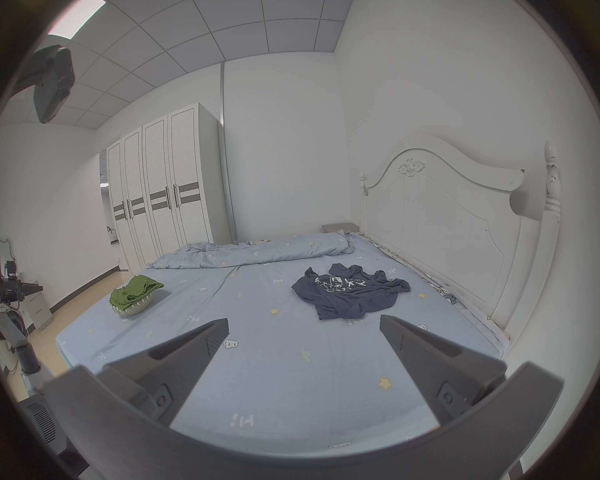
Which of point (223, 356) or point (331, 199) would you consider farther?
point (331, 199)

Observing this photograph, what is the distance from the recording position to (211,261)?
42.27 inches

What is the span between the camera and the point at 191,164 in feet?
4.38

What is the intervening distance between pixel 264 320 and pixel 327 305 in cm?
23.6

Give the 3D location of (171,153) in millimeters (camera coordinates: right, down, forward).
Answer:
(-1332, -901, 1278)

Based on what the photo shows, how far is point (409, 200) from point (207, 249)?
61.34 inches

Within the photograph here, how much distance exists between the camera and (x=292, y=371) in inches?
13.82

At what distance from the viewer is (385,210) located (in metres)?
1.07

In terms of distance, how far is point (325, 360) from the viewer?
1.227 feet

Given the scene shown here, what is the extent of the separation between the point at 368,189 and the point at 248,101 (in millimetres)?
1825

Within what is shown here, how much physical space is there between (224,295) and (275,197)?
1492 mm

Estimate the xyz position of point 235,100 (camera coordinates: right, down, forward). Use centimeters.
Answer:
(-81.5, -178.6, 157.4)

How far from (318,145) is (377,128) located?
91.2 centimetres

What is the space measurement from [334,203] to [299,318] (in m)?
1.71

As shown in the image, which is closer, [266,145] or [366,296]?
[366,296]

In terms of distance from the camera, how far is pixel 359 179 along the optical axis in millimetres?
1589

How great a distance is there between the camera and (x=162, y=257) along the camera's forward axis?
118.9 cm

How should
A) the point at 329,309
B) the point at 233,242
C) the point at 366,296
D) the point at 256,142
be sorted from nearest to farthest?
1. the point at 329,309
2. the point at 366,296
3. the point at 256,142
4. the point at 233,242

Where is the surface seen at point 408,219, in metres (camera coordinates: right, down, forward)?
(0.636, -0.121, 0.833)

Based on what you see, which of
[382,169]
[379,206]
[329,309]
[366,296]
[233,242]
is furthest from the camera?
[233,242]

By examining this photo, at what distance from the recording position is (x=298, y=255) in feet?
3.54

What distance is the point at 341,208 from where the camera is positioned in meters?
2.04

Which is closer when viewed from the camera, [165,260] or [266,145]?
[165,260]
